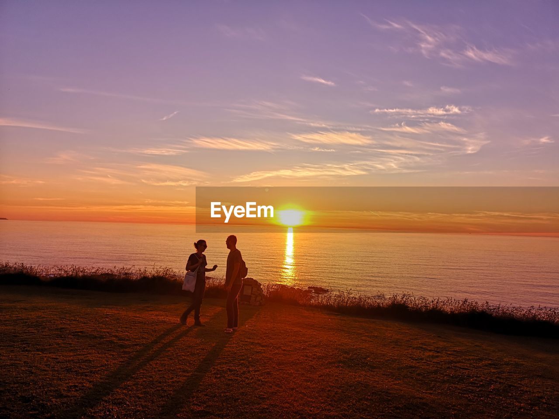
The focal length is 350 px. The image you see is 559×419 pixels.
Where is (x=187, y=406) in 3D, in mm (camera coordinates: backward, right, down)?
(-5906, -1530, 3288)

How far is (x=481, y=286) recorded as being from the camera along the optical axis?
49125 millimetres

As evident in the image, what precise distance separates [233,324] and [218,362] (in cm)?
249

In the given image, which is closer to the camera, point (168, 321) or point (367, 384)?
point (367, 384)

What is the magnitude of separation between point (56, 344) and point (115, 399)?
3.55 meters

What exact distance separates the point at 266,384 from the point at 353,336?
483cm

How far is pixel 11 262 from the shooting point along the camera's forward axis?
5547 cm

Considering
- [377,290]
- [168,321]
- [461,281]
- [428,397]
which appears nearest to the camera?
[428,397]

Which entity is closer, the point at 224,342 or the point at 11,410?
the point at 11,410

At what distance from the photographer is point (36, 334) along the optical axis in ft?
30.2

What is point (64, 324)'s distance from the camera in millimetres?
10352

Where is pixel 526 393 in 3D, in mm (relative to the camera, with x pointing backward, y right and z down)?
(-7477, 5193, 3877)

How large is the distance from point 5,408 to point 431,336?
11.4m

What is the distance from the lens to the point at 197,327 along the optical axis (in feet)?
35.5

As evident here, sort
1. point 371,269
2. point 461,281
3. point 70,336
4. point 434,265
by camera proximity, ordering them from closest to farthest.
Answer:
point 70,336, point 461,281, point 371,269, point 434,265

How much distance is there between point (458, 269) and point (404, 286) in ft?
94.1

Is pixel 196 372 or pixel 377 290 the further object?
pixel 377 290

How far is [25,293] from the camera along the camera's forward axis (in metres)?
15.7

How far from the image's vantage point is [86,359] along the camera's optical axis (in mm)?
7609

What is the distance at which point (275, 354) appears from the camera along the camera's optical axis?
8.62 metres

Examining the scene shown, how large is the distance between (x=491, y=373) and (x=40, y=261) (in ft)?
223

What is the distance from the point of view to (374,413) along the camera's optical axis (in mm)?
6082

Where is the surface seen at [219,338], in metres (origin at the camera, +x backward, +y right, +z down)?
(-9.57, -1.63, 3.49)
